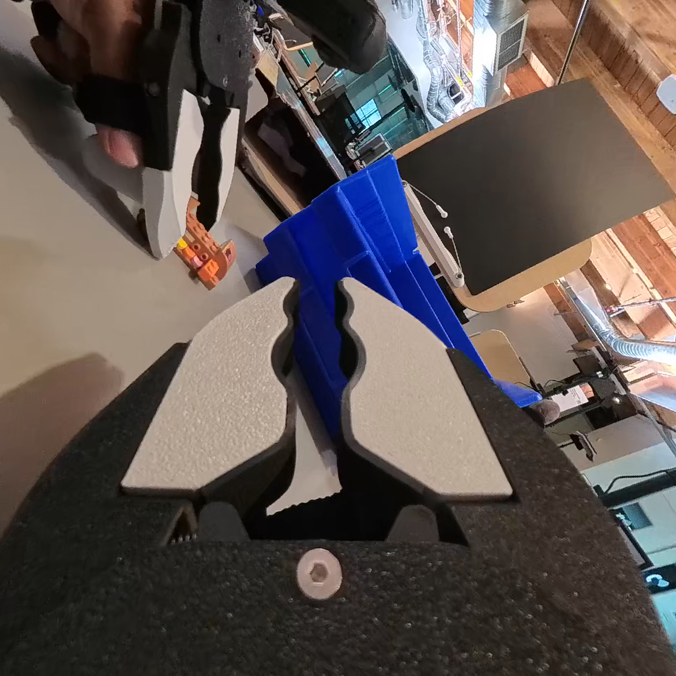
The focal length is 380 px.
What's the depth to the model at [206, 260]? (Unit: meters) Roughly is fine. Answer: around 0.26 meters
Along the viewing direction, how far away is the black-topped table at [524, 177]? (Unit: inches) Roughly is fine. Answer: around 26 inches
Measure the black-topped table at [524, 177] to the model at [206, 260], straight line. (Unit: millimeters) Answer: around 635 millimeters
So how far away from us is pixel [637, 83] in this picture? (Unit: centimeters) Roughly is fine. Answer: around 371 centimeters
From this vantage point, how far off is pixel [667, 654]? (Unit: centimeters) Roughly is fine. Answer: around 5 centimeters
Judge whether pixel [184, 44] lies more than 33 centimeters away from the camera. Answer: no
